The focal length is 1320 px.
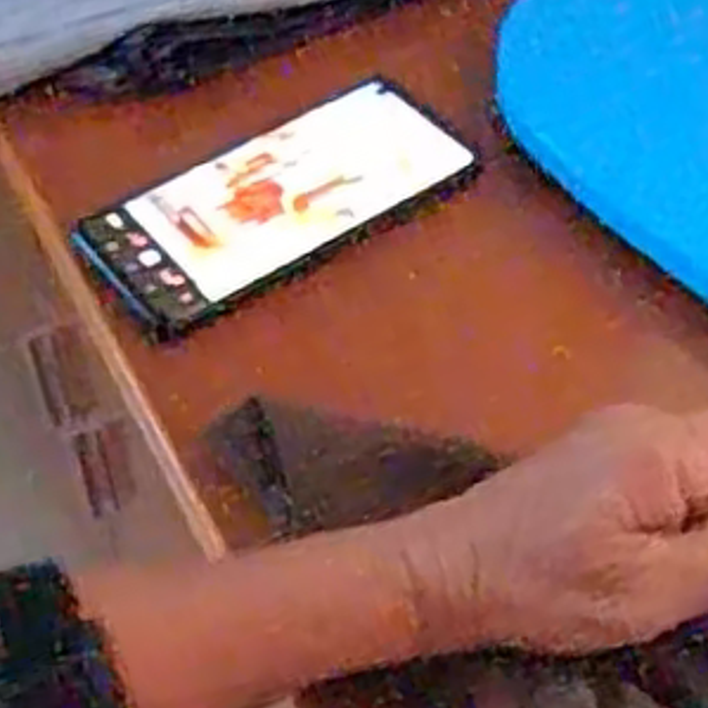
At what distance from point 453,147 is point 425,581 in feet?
0.775

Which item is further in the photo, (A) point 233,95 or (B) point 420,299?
(A) point 233,95

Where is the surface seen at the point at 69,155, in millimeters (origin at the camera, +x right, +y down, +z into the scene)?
(-128, -89, 586)

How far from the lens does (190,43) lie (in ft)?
1.943

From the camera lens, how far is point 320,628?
36.3 centimetres

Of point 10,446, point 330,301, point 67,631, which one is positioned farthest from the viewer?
point 10,446

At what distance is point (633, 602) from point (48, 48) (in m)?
0.374

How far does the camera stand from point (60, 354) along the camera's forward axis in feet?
1.970

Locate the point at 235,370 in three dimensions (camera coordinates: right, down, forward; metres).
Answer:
(-0.045, 0.006, 0.495)

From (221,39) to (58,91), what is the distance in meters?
0.078

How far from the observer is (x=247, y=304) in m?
0.502

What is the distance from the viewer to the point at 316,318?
508 mm

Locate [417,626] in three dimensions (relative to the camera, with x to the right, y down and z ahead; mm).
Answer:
(17, 73, 361)

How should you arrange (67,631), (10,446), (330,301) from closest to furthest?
(67,631), (330,301), (10,446)

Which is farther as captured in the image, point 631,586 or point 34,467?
point 34,467

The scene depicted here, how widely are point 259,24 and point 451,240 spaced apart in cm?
15.5

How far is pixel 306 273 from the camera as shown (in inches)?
20.19

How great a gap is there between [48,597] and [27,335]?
26.3cm

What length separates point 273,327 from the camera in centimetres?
50.3

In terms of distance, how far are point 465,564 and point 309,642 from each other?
48mm

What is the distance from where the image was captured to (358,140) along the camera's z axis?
1.804 ft

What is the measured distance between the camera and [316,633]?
0.363 metres

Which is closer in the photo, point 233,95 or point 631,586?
point 631,586
